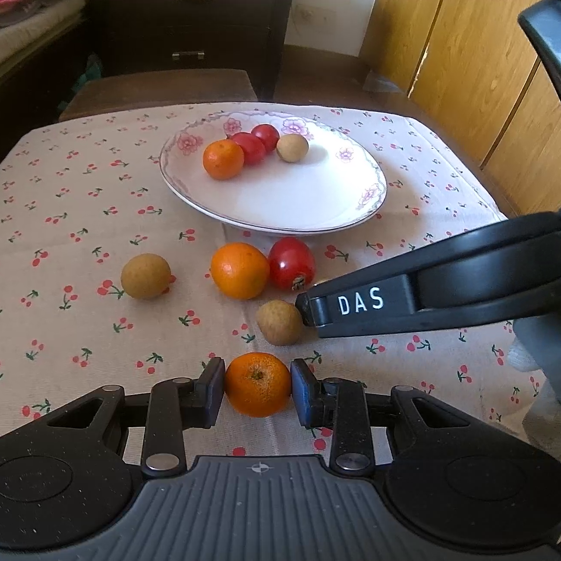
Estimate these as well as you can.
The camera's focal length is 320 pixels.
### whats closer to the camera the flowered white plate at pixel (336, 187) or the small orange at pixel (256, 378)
It's the small orange.

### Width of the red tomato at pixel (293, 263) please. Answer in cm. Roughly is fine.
The red tomato at pixel (293, 263): about 3 cm.

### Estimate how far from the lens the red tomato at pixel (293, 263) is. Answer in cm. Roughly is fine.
19 cm or so.

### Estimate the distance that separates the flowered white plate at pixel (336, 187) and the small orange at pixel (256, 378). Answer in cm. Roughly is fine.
Around 20 cm, point to point.

